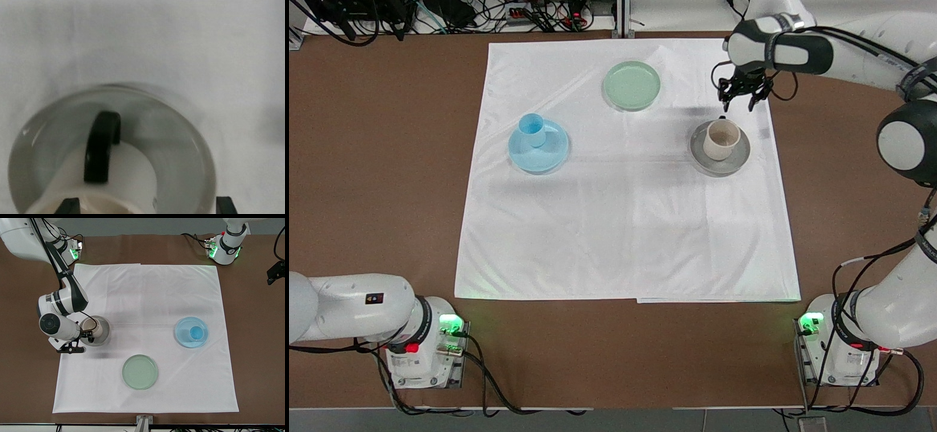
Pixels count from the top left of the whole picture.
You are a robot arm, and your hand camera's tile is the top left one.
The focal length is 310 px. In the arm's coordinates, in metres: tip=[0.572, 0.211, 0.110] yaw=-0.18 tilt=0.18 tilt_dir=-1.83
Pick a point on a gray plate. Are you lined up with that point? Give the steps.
Gray plate: pixel (181, 151)
Going straight down, the gripper lands at: (155, 130)
Gap right in the picture ≈ 0.022 m
Gap up in the picture ≈ -0.020 m
Picture right, in the arm's axes = (cos(yaw), sin(yaw)) = (cos(-0.18), sin(-0.18)) = (0.984, -0.179)
Picture up, in the arm's axes = (-sin(yaw), cos(yaw)) = (0.179, 0.984)
Move = gap right × picture right + gap up × picture up = 0.022 × (0.984, -0.179) + (-0.020) × (0.179, 0.984) = (0.018, -0.024) m
New position = tip + move = (0.572, 0.211) + (0.018, -0.024) = (0.590, 0.187) m
Length of the move = √(0.018² + (-0.024)²) = 0.030 m
Lined up (within 0.02 m)? 0.030 ≥ 0.02, so no
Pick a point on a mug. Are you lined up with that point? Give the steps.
Mug: pixel (127, 178)
Going straight down, the gripper lands at: (155, 130)
Gap right in the picture ≈ -0.020 m
Gap up in the picture ≈ -0.021 m
Picture right, in the arm's axes = (cos(yaw), sin(yaw)) = (cos(-0.18), sin(-0.18)) = (0.984, -0.179)
Picture up, in the arm's axes = (-sin(yaw), cos(yaw)) = (0.179, 0.984)
Move = gap right × picture right + gap up × picture up = -0.020 × (0.984, -0.179) + (-0.021) × (0.179, 0.984) = (-0.023, -0.017) m
New position = tip + move = (0.572, 0.211) + (-0.023, -0.017) = (0.549, 0.194) m
Length of the move = √((-0.023)² + (-0.017)²) = 0.029 m
Lined up (within 0.02 m)? 0.029 ≥ 0.02, so no
